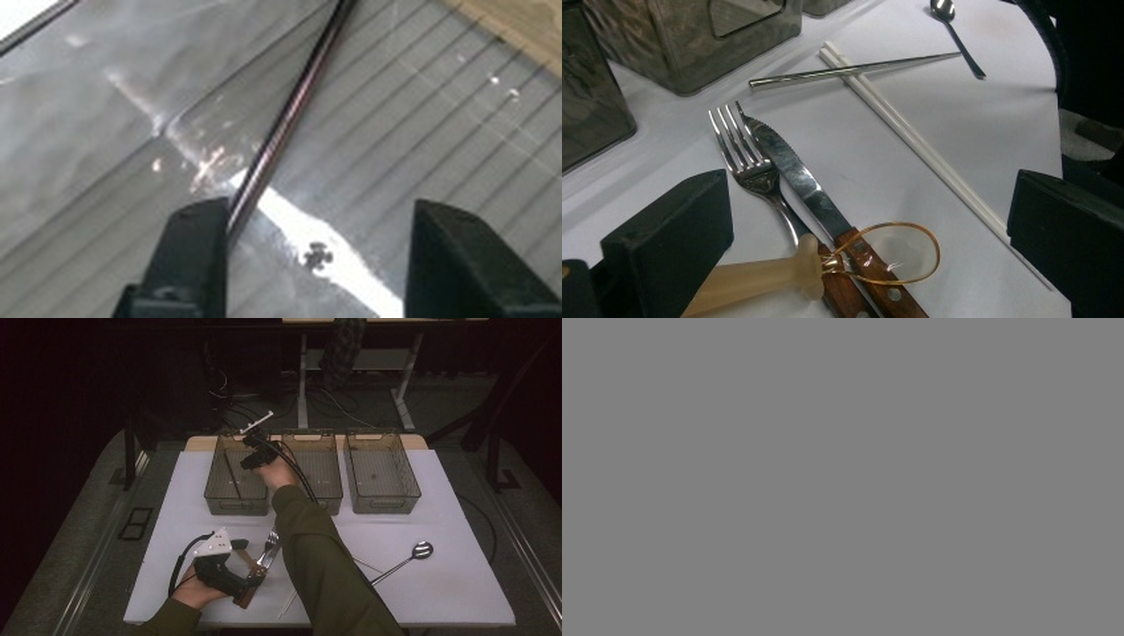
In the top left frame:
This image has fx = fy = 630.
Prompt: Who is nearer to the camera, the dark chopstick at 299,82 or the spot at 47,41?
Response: I'd say the spot at 47,41.

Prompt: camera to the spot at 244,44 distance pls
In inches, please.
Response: That's 9.2 inches.

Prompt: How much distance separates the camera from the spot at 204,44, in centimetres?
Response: It's about 21.7 centimetres away.

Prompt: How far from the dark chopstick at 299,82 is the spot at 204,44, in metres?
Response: 0.040 metres

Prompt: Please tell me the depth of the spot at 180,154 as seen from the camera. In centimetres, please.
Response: I'd say 22.4 centimetres.

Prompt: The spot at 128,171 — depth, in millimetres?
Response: It's about 221 millimetres away.

